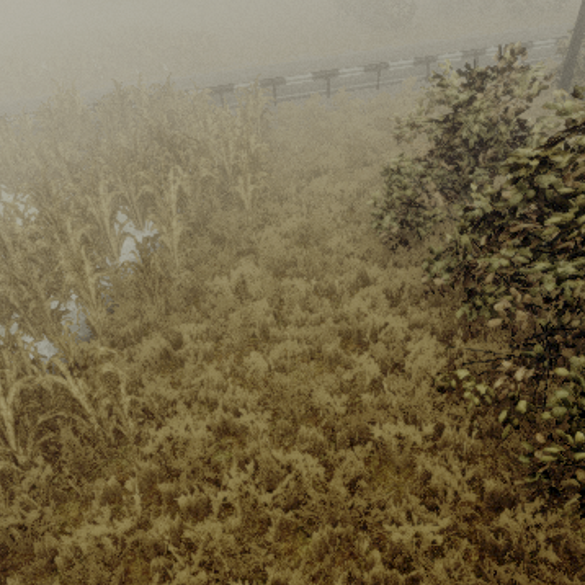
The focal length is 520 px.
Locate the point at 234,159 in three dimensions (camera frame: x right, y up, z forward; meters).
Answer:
(-1.37, 3.08, 12.11)

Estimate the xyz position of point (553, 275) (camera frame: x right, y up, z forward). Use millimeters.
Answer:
(2402, 156, 5041)

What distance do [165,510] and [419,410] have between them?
3071 millimetres

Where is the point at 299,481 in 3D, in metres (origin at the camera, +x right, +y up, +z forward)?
(0.07, -2.11, 5.82)

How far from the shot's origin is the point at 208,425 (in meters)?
6.48

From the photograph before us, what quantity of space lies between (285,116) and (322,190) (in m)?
6.66

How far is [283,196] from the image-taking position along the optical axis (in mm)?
12255

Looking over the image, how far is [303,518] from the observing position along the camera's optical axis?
5432mm

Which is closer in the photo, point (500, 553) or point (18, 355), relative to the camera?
point (500, 553)

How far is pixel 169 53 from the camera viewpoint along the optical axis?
29.1m

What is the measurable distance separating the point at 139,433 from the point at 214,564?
2.22 metres

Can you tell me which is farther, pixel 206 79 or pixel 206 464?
pixel 206 79

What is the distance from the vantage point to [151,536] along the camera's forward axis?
16.2ft

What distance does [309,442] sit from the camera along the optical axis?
19.8 ft

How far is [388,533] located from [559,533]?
152cm

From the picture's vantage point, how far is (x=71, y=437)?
5.71 m

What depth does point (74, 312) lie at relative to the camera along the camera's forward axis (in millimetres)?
9100

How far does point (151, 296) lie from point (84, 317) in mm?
1716

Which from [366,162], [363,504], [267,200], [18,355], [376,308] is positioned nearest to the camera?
[363,504]

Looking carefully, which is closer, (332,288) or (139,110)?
(332,288)

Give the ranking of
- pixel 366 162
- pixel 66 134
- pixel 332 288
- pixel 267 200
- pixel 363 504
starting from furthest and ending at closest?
1. pixel 66 134
2. pixel 366 162
3. pixel 267 200
4. pixel 332 288
5. pixel 363 504

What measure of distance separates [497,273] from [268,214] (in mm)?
5312

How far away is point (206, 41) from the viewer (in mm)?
27837
